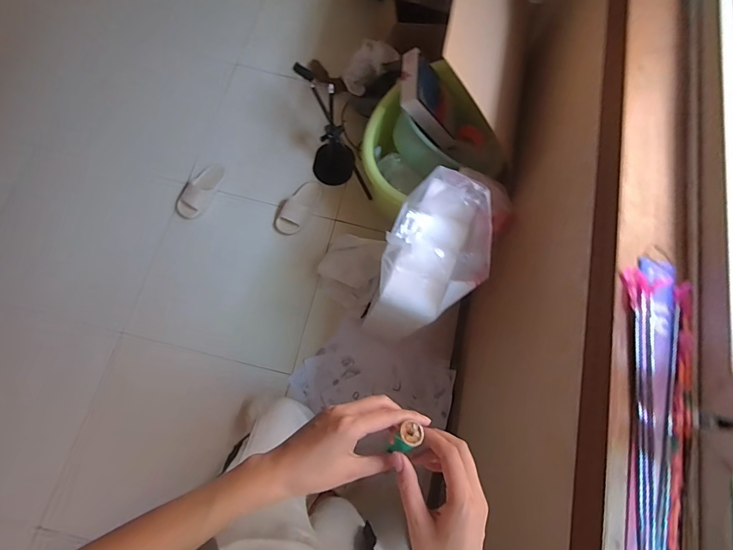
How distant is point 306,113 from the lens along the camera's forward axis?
1721 mm

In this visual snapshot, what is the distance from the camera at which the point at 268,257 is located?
5.068 ft

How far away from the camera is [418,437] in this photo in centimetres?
35.3

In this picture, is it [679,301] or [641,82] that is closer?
[679,301]

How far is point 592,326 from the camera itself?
0.606 metres

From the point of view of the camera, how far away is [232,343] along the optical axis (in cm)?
155.4

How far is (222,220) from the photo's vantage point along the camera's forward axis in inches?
64.19

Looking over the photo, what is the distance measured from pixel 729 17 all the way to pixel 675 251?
17.56 inches

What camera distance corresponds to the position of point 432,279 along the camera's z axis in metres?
0.830

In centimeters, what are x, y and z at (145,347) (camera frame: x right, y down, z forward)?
(-84.7, 27.8, 147.4)

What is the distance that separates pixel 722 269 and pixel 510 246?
58.3cm

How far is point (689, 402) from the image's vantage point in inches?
20.77

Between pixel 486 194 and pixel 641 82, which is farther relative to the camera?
pixel 486 194

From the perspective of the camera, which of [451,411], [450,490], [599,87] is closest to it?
[450,490]

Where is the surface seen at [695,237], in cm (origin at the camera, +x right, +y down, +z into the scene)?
(51.2, -5.9, 59.9)

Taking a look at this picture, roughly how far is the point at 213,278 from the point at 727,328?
1.652 meters

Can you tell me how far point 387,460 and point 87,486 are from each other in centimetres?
151.3

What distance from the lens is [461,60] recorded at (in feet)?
2.728

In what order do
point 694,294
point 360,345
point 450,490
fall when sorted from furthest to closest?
1. point 360,345
2. point 694,294
3. point 450,490

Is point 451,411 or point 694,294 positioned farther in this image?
point 451,411

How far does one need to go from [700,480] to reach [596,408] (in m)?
0.137

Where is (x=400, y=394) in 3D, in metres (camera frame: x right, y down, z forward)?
(0.120, 0.424, 1.368)

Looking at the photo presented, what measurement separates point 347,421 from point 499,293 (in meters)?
0.906
